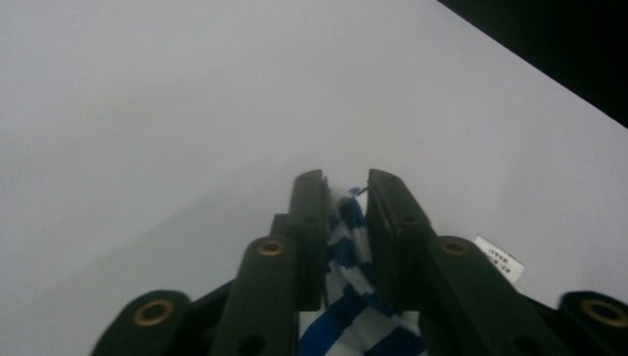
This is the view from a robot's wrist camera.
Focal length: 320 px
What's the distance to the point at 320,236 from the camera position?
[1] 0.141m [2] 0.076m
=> 2
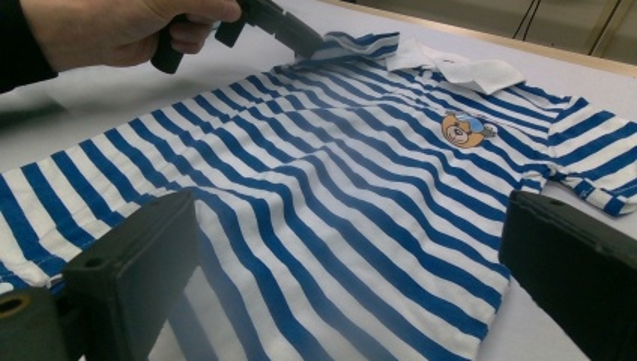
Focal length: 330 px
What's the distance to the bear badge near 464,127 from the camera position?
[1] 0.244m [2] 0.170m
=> 1
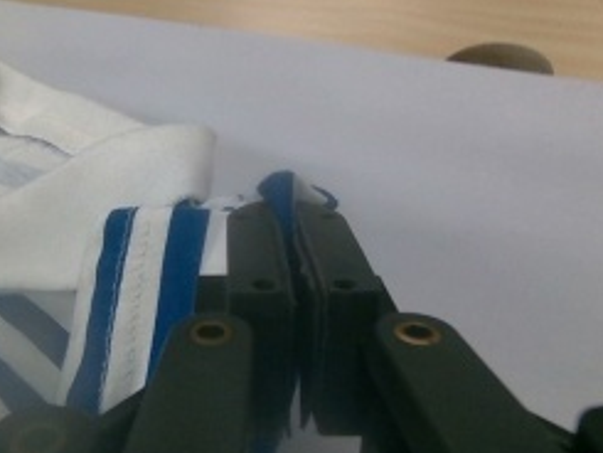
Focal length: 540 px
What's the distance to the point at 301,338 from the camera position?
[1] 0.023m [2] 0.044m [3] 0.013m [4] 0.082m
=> 4
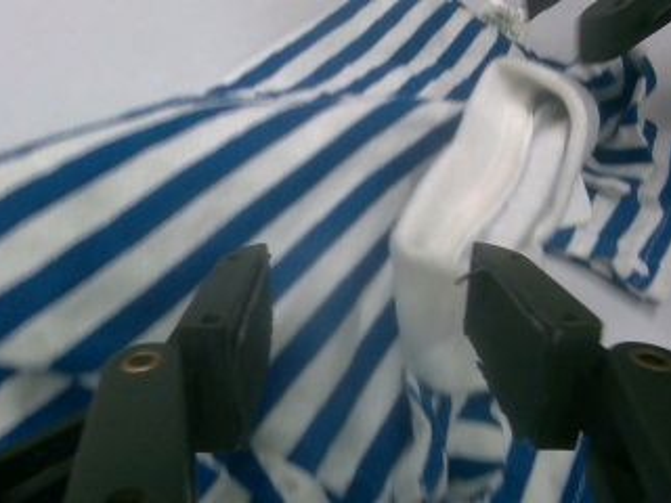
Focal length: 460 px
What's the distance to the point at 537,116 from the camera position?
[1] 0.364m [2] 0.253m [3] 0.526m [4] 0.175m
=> 4
